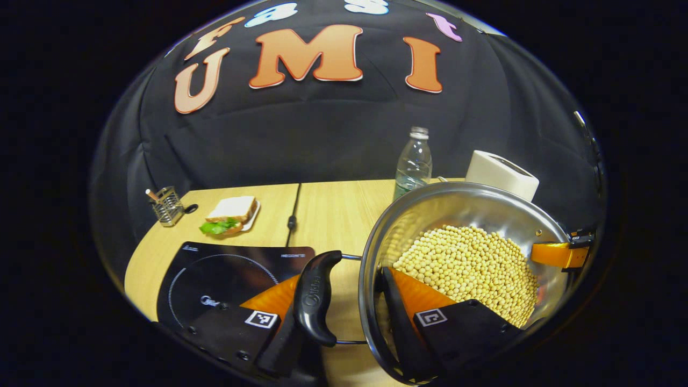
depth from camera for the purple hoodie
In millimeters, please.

This photo doesn't show any purple hoodie.

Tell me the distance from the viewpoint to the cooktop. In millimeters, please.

The distance from the camera to the cooktop comes out to 177 mm.

